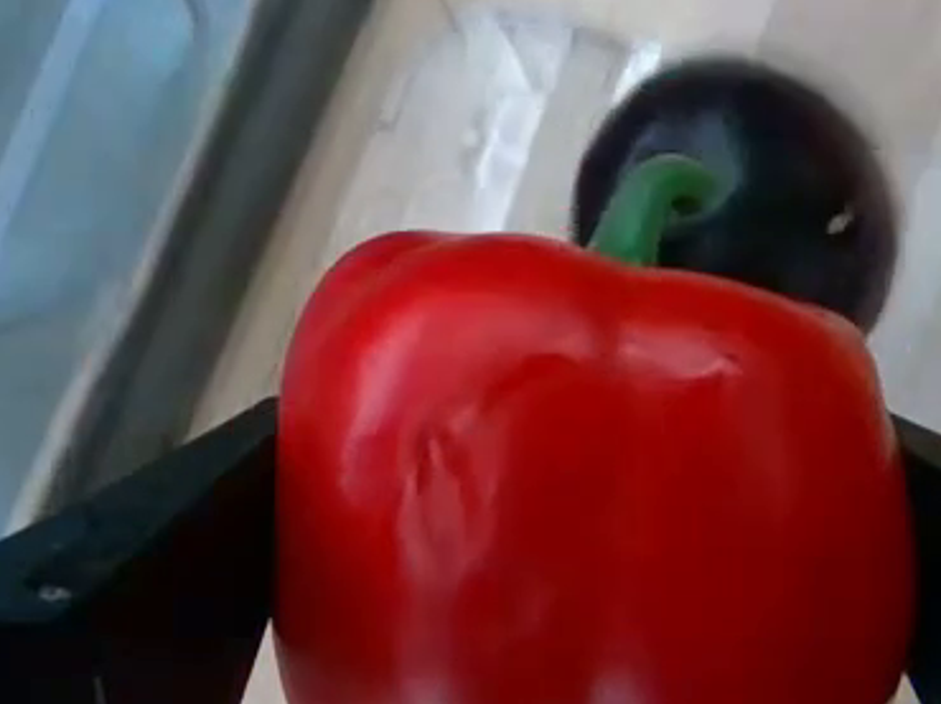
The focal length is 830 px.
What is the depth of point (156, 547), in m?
0.067
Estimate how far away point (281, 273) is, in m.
0.215
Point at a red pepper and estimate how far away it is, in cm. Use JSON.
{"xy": [596, 524], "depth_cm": 7.4}
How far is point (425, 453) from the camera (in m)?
0.075
